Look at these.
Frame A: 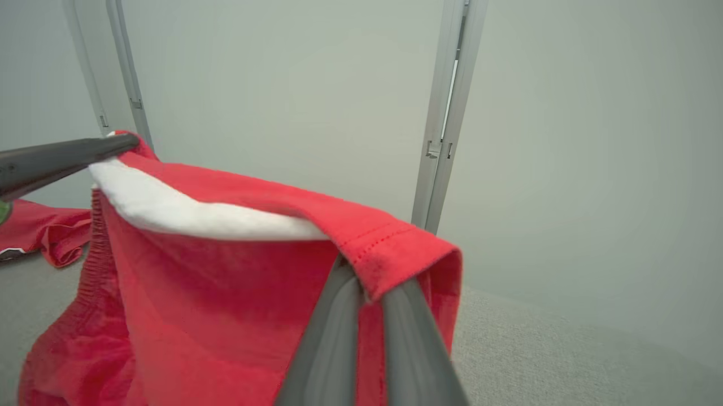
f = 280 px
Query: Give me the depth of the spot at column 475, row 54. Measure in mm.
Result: 501 millimeters.
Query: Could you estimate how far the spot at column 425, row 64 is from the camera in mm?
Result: 532 millimeters.
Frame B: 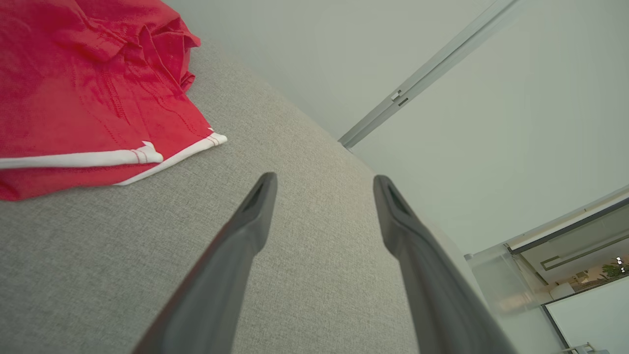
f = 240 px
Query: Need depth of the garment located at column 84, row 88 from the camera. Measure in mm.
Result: 175 millimeters.
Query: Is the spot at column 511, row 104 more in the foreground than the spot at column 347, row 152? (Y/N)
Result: N.
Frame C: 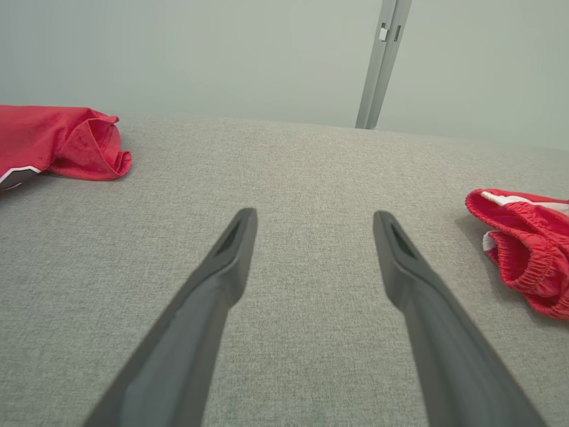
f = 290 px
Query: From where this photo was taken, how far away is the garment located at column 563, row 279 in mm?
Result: 185 millimeters.
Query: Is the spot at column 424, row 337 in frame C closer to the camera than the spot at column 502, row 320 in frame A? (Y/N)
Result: Y.
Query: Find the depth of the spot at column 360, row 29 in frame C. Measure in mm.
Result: 614 millimeters.
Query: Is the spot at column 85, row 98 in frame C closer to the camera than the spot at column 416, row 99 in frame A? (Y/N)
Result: N.
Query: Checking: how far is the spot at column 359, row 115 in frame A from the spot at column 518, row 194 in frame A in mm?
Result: 373 millimeters.
